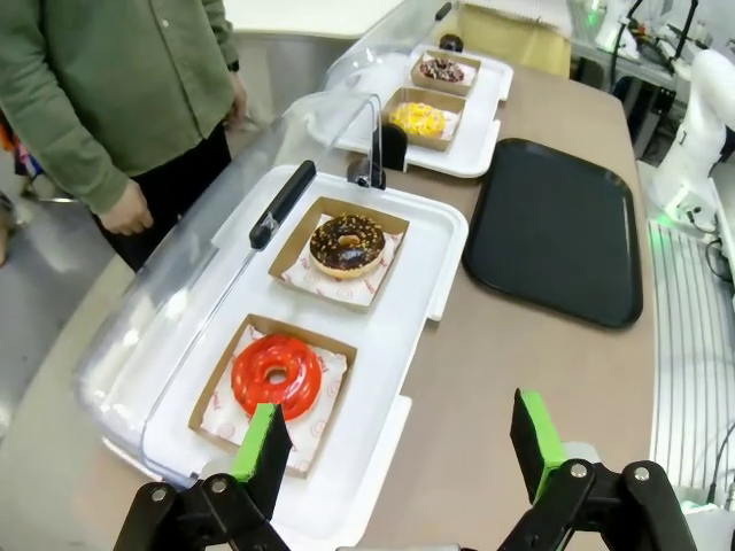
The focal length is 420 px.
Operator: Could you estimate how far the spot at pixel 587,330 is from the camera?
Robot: The spot at pixel 587,330 sits about 475 mm away.
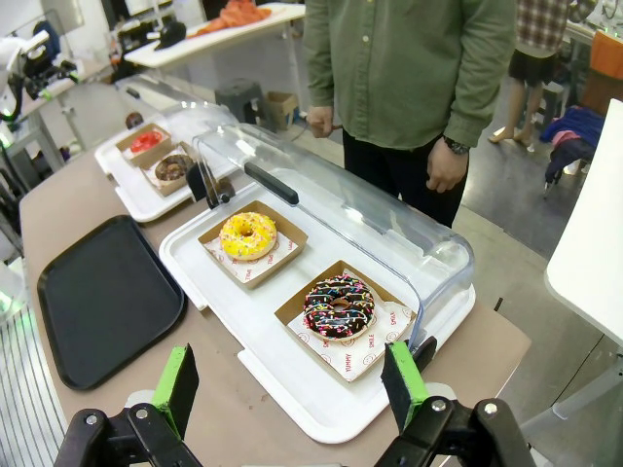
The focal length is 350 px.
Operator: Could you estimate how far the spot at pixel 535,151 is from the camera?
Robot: The spot at pixel 535,151 sits about 2130 mm away.
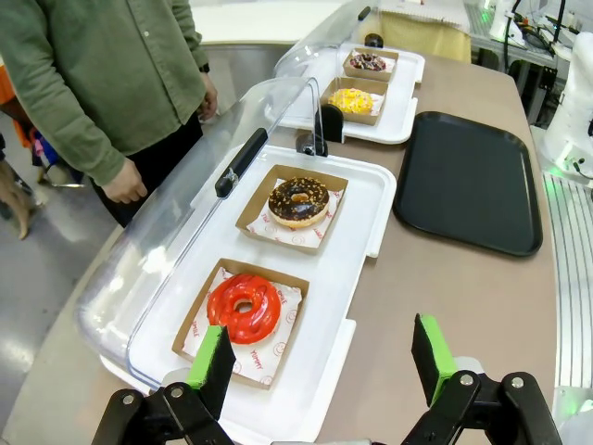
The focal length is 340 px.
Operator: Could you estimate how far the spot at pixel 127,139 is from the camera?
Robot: The spot at pixel 127,139 sits about 657 mm away.
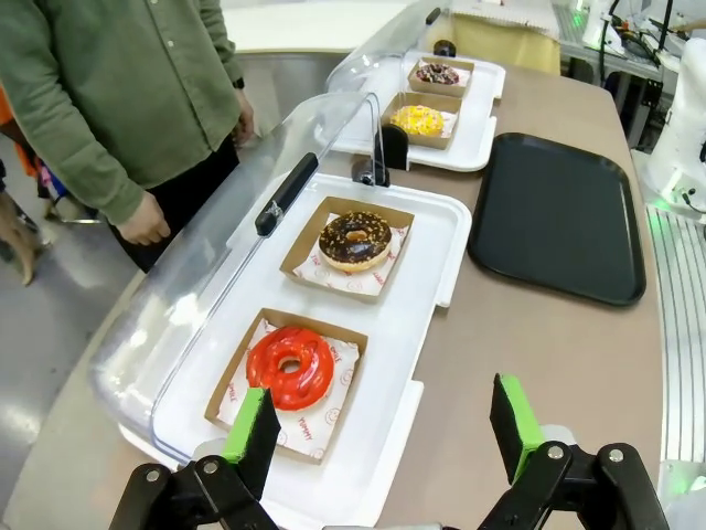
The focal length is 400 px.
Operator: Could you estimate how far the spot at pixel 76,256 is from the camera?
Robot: The spot at pixel 76,256 sits about 1889 mm away.
